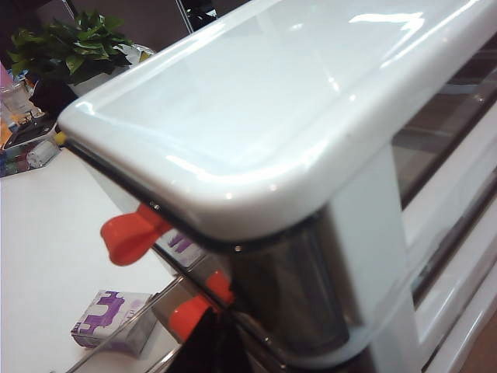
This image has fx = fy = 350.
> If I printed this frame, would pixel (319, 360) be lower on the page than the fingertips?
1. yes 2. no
1
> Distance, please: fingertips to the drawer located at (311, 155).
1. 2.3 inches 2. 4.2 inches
1
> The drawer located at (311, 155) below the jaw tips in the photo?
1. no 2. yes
1
